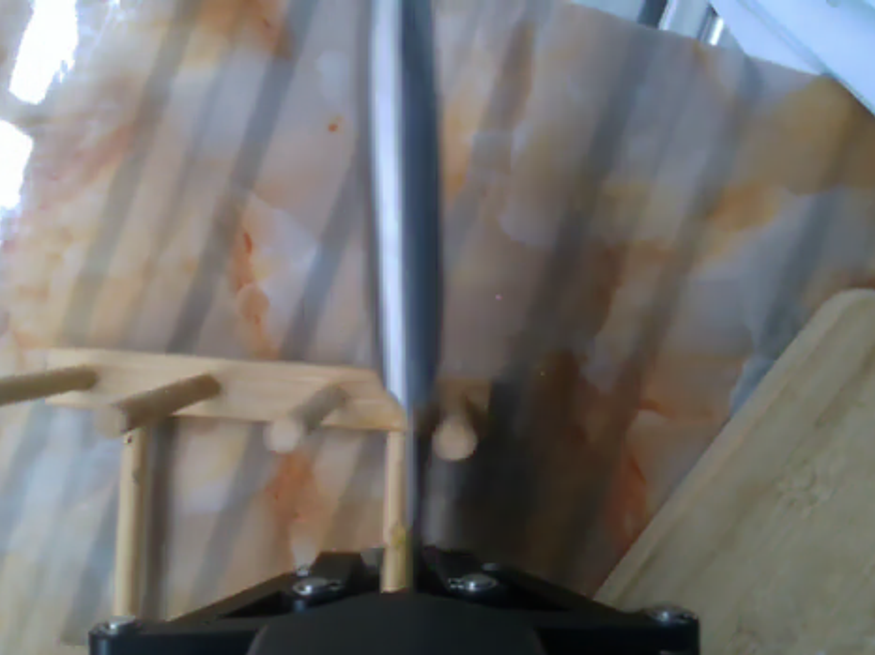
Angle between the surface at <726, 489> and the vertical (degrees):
88 degrees
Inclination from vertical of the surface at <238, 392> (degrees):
89 degrees
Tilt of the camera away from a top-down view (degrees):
2 degrees
